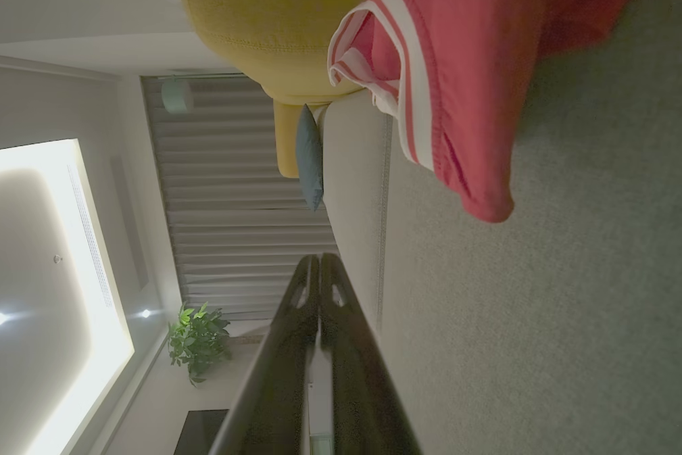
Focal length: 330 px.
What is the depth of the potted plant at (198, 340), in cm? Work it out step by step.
Actual size ≈ 76.9 cm
Edge pixels: (198, 308), (200, 382)
Size in the image = √((200 - 198)² + (382 - 308)²) = 74 px
Depth = focal length × actual size / size in the image = 330 × 76.9 / 74 = 342.9 cm
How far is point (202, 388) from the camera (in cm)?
335.6
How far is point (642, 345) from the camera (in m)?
0.11
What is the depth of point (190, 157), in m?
3.72
